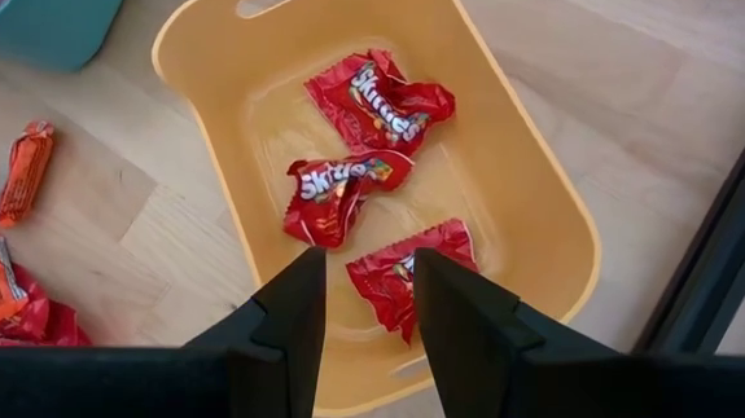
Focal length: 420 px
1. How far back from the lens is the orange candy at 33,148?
Approx. 27.9 centimeters.
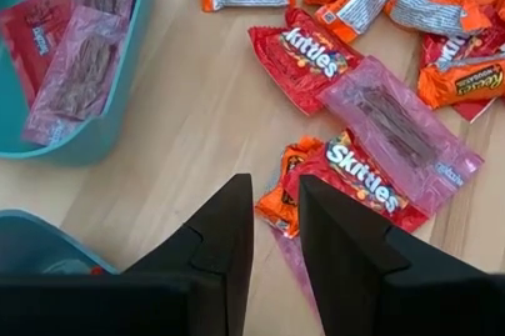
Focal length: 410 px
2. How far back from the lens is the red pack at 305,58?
Approx. 30.1 centimeters.
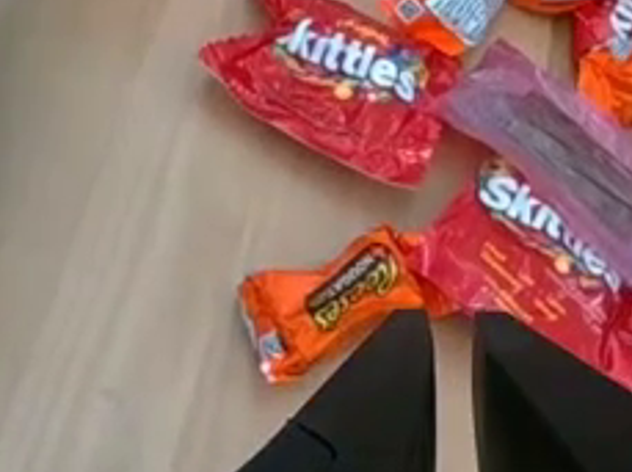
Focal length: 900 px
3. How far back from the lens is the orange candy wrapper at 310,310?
Approx. 25.7 centimeters.
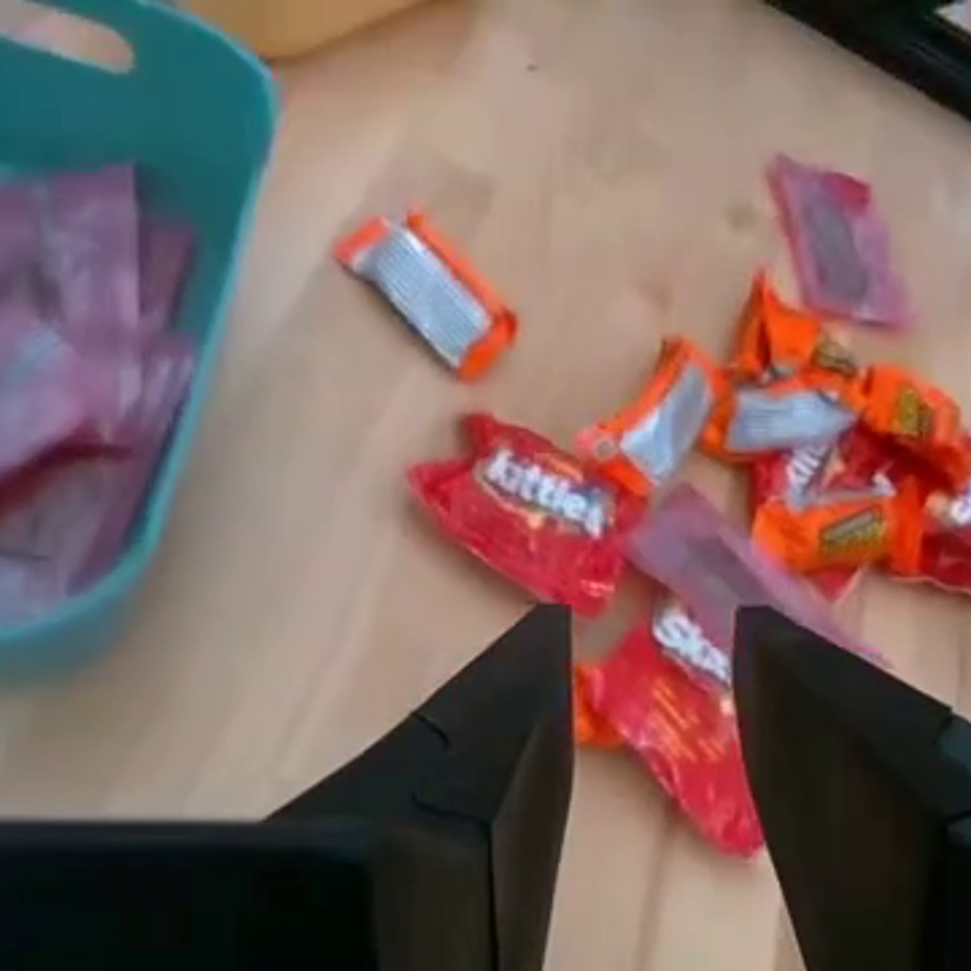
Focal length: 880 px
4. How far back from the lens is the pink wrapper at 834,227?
Approx. 47.7 centimeters.
